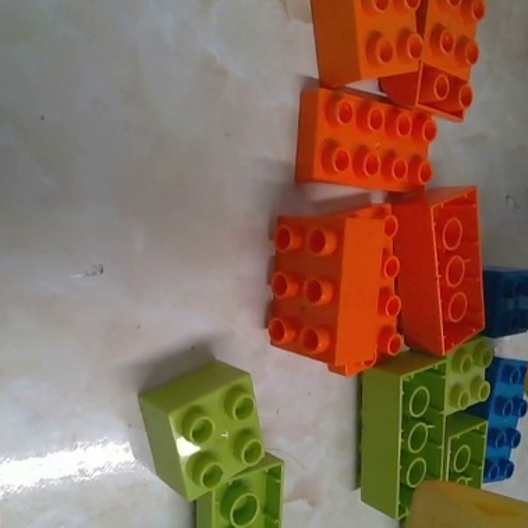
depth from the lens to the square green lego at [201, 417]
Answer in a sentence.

The depth of the square green lego at [201, 417] is 16.0 cm.

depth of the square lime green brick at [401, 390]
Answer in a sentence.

The depth of the square lime green brick at [401, 390] is 21.3 cm.

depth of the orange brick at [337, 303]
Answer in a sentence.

The depth of the orange brick at [337, 303] is 17.4 cm.

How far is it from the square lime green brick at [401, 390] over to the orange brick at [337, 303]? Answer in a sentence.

The Euclidean distance from the square lime green brick at [401, 390] to the orange brick at [337, 303] measures 6.2 cm.

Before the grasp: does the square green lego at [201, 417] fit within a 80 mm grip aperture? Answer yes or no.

yes

